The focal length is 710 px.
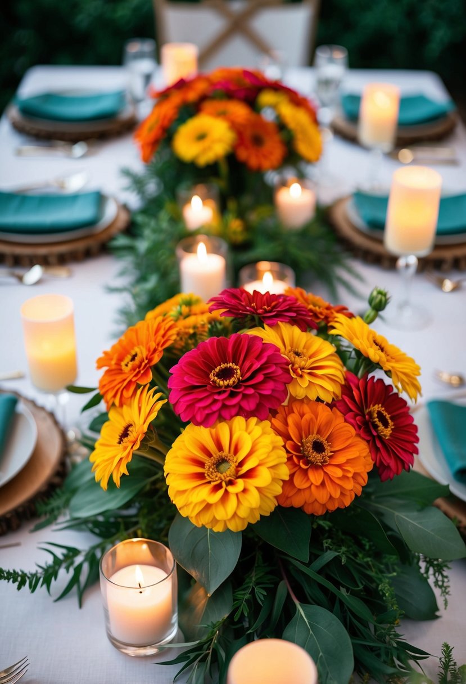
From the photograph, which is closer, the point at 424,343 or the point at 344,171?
the point at 424,343

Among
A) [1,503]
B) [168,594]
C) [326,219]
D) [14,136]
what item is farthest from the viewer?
[14,136]

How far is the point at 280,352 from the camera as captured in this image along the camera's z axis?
0.64 m

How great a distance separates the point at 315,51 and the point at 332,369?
368cm

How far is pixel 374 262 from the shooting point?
1.41 meters

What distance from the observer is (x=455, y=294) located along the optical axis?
1.32 metres

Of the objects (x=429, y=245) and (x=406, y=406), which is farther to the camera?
(x=429, y=245)

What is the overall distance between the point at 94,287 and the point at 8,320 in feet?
0.58

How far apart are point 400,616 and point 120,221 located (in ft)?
3.36

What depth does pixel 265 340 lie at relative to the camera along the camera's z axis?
647 millimetres

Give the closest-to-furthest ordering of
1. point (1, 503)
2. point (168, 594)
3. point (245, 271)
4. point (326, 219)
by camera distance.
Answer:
point (168, 594) → point (1, 503) → point (245, 271) → point (326, 219)

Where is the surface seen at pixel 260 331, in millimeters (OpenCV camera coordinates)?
(25, -10, 652)

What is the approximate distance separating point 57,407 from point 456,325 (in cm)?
68

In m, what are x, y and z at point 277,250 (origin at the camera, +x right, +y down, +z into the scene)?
(0.08, -0.16, 1.28)

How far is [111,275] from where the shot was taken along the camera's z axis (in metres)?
1.34

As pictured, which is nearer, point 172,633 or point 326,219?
point 172,633

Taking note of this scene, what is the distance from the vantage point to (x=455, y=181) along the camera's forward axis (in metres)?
1.70

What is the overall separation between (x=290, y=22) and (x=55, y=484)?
2181 millimetres

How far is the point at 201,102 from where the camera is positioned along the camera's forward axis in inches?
57.5

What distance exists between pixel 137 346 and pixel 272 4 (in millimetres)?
2197

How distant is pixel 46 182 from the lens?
1607mm

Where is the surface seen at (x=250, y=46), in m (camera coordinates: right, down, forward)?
(0.06, -1.06, 2.57)

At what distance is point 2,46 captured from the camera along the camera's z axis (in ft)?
12.1
